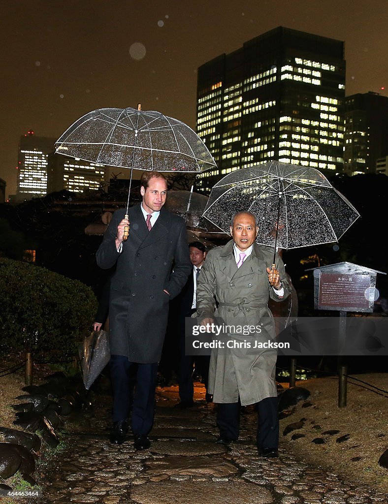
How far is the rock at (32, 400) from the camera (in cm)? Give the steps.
Endpoints: (18, 396), (46, 407)
Physical size ≈ 29.9 cm
Apparent size = √((46 − 18)² + (407 − 396)²) = 30 px
Focal length ≈ 560 px
Depth = focal length × physical size / apparent size = 560 × 29.9 / 30 = 558.1 cm
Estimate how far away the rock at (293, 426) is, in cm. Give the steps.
Endpoints: (282, 431), (306, 420)
Physical size ≈ 28.7 cm
Apparent size = √((306 − 282)² + (431 − 420)²) = 26 px
Depth = focal length × physical size / apparent size = 560 × 28.7 / 26 = 618.2 cm
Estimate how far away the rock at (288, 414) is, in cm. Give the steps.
Endpoints: (278, 416), (295, 409)
Physical size ≈ 21.0 cm
Apparent size = √((295 − 278)² + (416 − 409)²) = 18 px
Depth = focal length × physical size / apparent size = 560 × 21.0 / 18 = 653.3 cm
